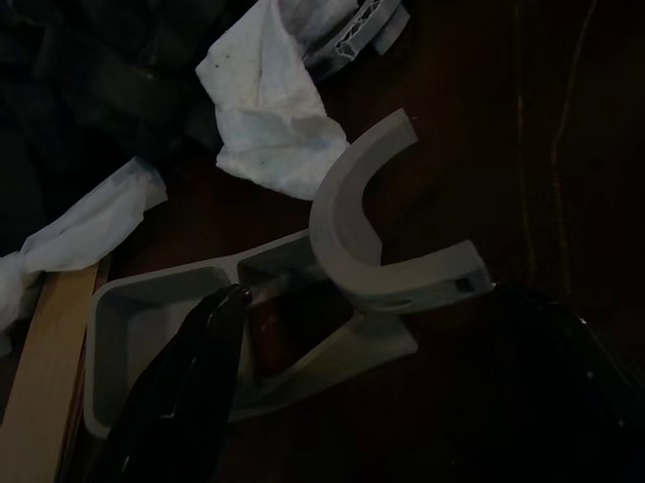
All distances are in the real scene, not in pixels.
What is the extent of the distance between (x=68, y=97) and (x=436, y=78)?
15.8 centimetres

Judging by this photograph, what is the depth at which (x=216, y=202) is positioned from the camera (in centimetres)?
17.8

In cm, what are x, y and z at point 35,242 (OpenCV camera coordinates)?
(-13.4, 0.2, 18.7)

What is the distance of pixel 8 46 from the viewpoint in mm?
181

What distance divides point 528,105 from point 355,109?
0.064 m

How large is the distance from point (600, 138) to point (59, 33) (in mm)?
198

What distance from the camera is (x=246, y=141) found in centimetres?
15.1

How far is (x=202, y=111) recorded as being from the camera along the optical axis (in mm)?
183

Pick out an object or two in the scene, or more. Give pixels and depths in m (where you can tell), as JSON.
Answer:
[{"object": "crumpled white tissue", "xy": [268, 122], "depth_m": 0.146}, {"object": "grey tray", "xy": [151, 302], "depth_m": 0.139}, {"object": "curved grey bracket", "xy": [353, 243]}]

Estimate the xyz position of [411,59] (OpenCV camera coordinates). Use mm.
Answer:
(34, -71, 162)

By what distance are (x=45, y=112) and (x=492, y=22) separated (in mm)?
196

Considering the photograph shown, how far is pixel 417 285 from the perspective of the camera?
0.077m

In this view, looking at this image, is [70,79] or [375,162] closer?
[375,162]

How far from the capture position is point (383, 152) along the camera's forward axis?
119 mm

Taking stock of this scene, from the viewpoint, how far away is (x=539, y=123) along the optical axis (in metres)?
0.129

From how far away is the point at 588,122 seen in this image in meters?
0.123
